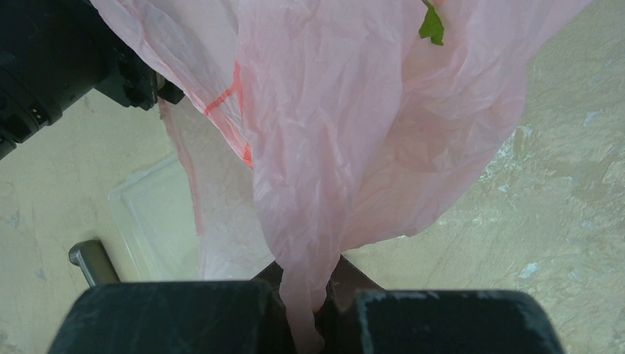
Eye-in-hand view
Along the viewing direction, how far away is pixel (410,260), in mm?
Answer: 265mm.
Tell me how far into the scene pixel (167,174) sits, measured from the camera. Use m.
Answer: 0.305m.
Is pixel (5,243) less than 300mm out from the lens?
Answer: No.
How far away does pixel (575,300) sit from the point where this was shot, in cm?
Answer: 23.9cm.
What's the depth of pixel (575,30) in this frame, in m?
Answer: 0.200m.
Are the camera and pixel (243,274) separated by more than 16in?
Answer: No.
